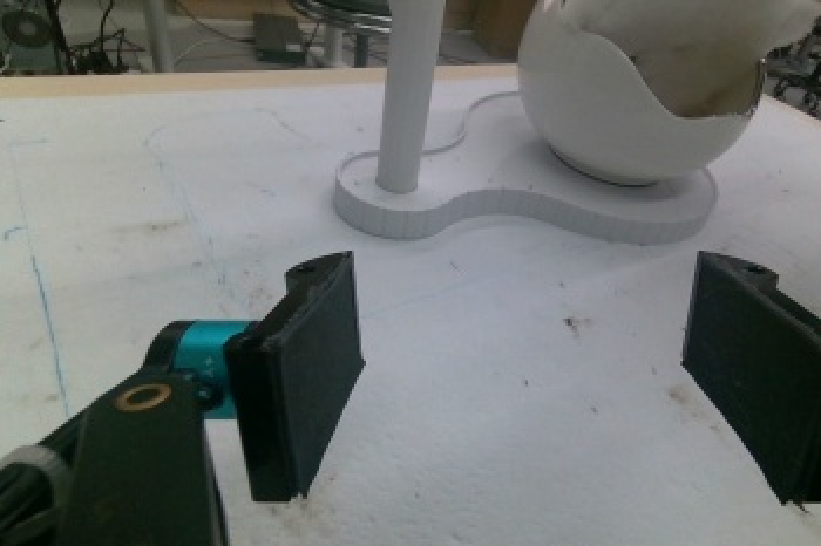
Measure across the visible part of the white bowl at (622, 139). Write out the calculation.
True size ≈ 12.1 cm
Edge pixels: (520, 72), (738, 137)
Size in the image = √((738 − 520)² + (137 − 72)²) = 227 px
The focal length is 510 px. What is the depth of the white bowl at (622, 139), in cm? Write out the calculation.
Distance from the camera = focal length × true size ÷ size in the image = 510 × 12.1 ÷ 227 = 27.2 cm
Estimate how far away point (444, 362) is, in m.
0.19
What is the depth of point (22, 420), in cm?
14.0
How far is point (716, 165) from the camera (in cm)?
39.9
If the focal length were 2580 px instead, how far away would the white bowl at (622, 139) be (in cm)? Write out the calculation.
Distance from the camera = focal length × true size ÷ size in the image = 2580 × 12.1 ÷ 227 = 137.5 cm
